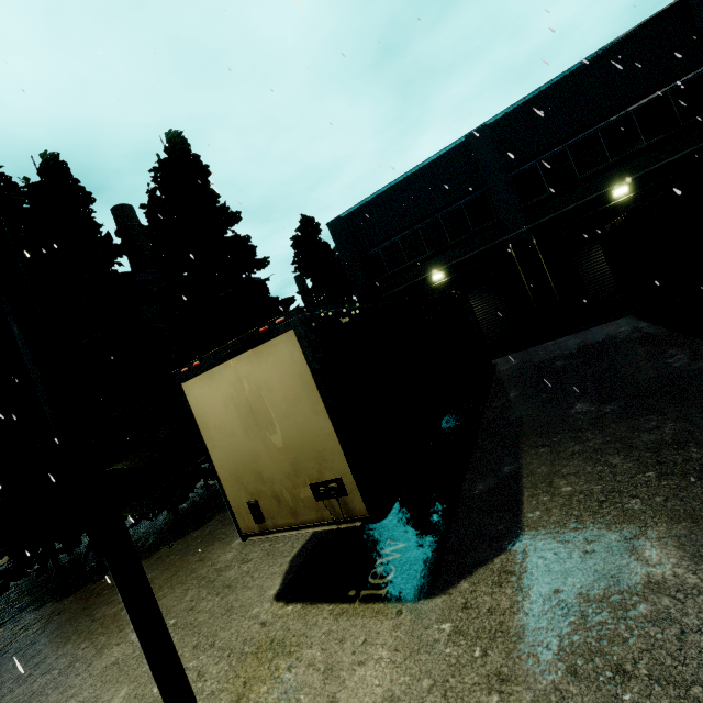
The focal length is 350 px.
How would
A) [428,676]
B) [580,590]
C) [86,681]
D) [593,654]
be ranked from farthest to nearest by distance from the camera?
[86,681]
[580,590]
[428,676]
[593,654]

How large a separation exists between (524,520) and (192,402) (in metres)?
4.75

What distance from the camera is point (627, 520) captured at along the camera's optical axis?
13.0ft

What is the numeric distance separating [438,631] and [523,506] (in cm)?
219

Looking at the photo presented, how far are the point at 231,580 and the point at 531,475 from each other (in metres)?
5.47

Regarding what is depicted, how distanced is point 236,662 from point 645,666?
4153 millimetres

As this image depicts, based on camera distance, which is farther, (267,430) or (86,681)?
(86,681)

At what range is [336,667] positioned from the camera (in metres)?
3.60

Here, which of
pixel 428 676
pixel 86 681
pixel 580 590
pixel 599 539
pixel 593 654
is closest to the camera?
pixel 593 654

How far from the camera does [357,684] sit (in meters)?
3.32

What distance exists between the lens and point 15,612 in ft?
29.9

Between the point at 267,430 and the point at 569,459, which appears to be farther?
the point at 569,459

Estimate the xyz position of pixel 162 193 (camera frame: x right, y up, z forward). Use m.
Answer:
(-7.29, 6.06, 13.52)

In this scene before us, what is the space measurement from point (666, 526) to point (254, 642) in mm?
4949

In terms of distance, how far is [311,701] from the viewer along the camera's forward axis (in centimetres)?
335

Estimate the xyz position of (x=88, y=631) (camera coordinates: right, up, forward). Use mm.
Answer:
(-4879, -5185, 6520)

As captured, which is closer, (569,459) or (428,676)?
(428,676)

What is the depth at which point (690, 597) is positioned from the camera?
2904 mm

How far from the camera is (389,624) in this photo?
12.7ft

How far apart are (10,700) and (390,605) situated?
245 inches

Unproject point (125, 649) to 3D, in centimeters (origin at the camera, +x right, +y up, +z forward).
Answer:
(-349, -461, 543)

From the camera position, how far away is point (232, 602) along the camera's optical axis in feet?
18.2

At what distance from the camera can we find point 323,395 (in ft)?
12.9
